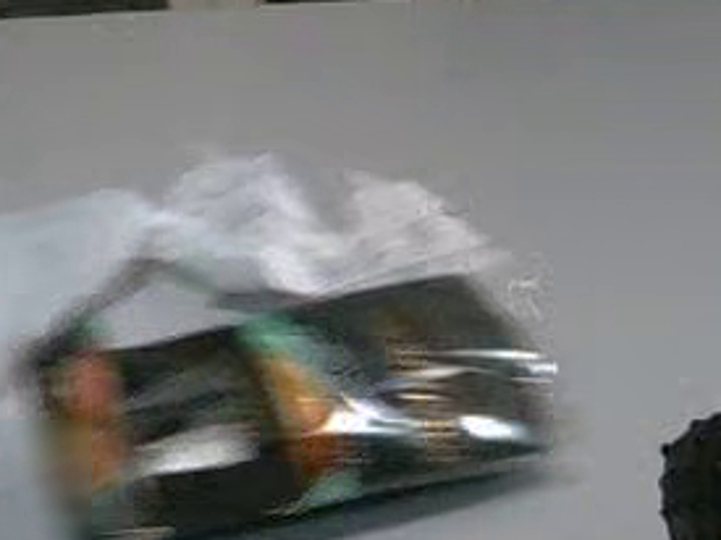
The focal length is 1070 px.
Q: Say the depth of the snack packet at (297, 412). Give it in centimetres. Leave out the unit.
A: 20.2
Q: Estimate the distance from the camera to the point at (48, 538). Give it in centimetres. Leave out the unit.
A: 20.1
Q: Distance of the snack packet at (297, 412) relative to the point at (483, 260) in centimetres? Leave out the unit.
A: 11.0
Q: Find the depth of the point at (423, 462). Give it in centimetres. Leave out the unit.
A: 20.5
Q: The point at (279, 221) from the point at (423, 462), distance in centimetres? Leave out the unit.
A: 10.3
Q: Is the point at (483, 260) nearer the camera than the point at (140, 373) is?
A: no
